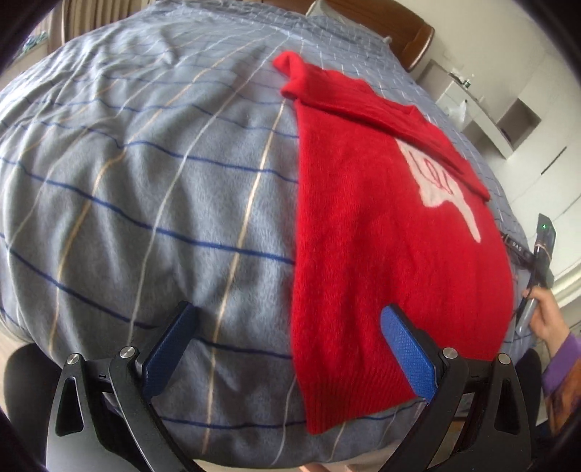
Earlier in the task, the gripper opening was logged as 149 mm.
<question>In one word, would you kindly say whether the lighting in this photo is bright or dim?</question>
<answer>Bright</answer>
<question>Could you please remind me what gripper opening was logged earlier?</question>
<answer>The gripper opening was logged as 149 mm.</answer>
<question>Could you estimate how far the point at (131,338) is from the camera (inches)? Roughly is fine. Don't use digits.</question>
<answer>three inches</answer>
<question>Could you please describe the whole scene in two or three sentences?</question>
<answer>A red piece of cloth, partly folded over at its far end, lies spread on a striped grey-blue quilt. Dark gripper fingers reach in from the bottom of the view. At the right edge, a person's hand is holding a dark device.</answer>
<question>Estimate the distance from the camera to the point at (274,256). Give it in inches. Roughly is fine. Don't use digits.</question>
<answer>four inches</answer>
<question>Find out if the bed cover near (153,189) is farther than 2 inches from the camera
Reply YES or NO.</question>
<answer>YES</answer>
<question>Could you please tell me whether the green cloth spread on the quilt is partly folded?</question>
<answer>The cloth is red, and it is partly folded.</answer>
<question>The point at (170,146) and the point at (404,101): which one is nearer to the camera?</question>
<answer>the point at (170,146)</answer>
